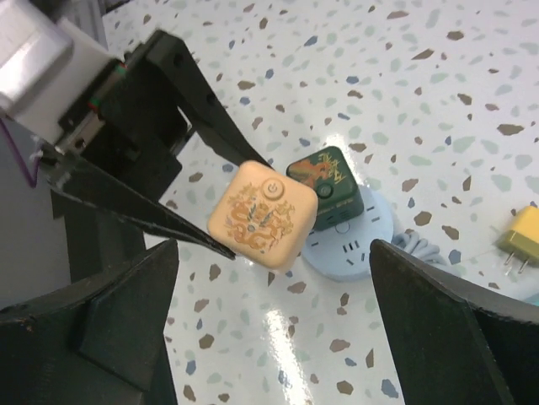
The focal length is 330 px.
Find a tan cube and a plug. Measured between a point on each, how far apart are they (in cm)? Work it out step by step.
Tan cube: at (263, 218), depth ≈ 20.3 cm
Plug: at (519, 240), depth ≈ 30.3 cm
Gap in the image plane ≈ 23.4 cm
Depth gap = 30.3 - 20.3 = 10.0 cm
Distance = sqrt(gap in the image plane^2 + depth gap^2) = sqrt(23.4^2 + 10.0^2) = 25.4 cm
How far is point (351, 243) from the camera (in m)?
0.330
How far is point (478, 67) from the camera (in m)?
0.388
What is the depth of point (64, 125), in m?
0.175
